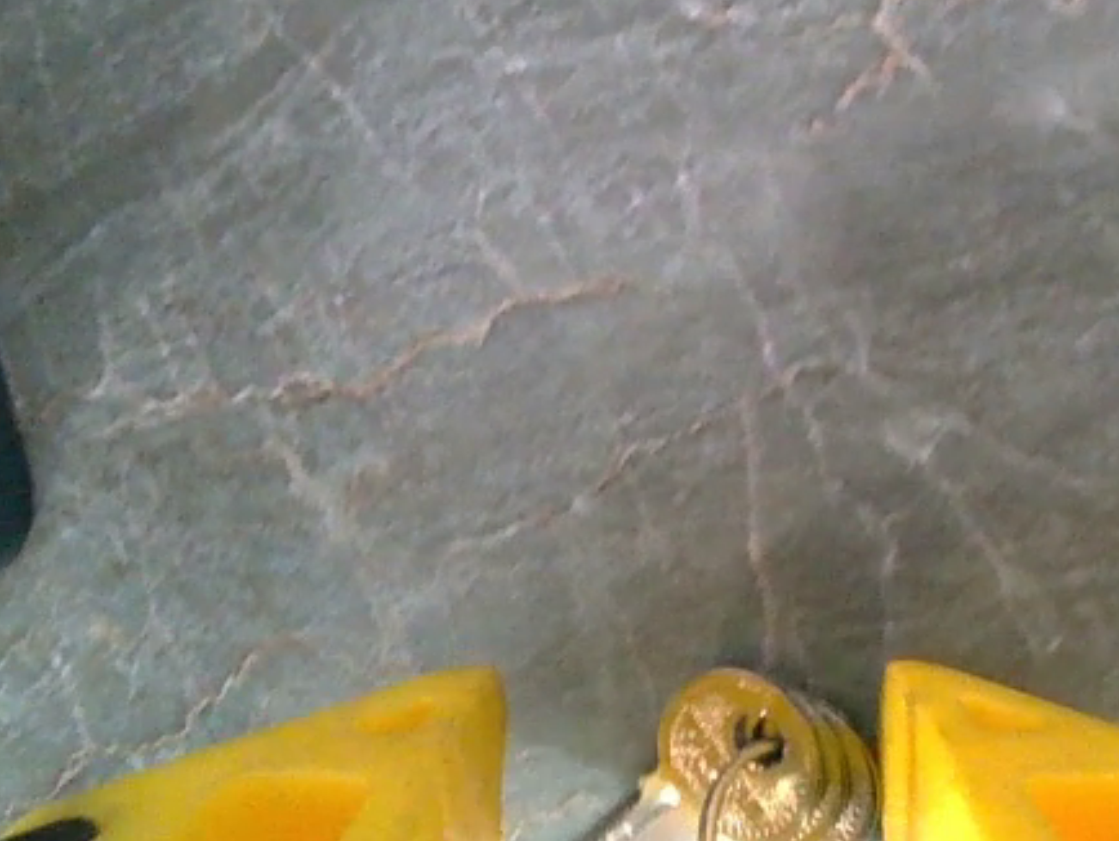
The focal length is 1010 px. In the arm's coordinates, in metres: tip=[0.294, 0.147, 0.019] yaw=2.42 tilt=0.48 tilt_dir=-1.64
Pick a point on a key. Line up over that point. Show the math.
Key: at (728, 708)
Where the gripper would land: (703, 704)
Offset right in the image ≈ 0.002 m
Offset up in the image ≈ 0.001 m
Image right, in the arm's axes = (cos(yaw), sin(yaw)) = (cos(2.42), sin(2.42)) = (-0.751, 0.661)
Image up, in the arm's axes = (-sin(yaw), cos(yaw)) = (-0.661, -0.751)
Move = offset right * image right + offset up * image up = 0.002 * (-0.751, 0.661) + 0.001 * (-0.661, -0.751) = (-0.002, 0.001) m
New position = tip + move = (0.294, 0.147) + (-0.002, 0.001) = (0.292, 0.148) m
Distance to move = sqrt((-0.002)^2 + 0.001^2) = 0.002 m
Already lined up (within 0.02 m)? 0.002 < 0.02, so yes
